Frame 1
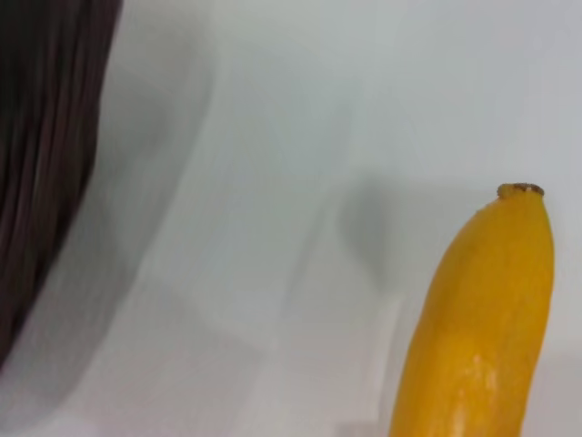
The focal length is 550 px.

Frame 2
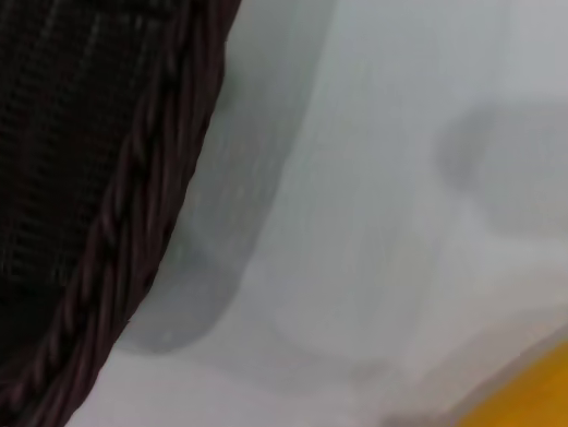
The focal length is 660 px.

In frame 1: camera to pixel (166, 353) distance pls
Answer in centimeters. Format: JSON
{"answer_cm": 25.3}
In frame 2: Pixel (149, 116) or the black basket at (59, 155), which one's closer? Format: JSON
{"answer": "pixel (149, 116)"}
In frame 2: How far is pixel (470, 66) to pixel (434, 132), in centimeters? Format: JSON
{"answer_cm": 3.6}
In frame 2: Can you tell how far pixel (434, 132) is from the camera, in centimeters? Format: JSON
{"answer_cm": 28.3}
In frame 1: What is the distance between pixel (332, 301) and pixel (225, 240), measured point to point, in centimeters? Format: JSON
{"answer_cm": 6.0}
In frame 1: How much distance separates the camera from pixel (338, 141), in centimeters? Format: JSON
{"answer_cm": 29.1}
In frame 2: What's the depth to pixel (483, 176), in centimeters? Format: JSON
{"answer_cm": 27.5}
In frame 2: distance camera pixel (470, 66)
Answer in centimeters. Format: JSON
{"answer_cm": 29.1}
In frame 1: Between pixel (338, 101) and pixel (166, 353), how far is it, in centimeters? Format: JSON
{"answer_cm": 15.6}
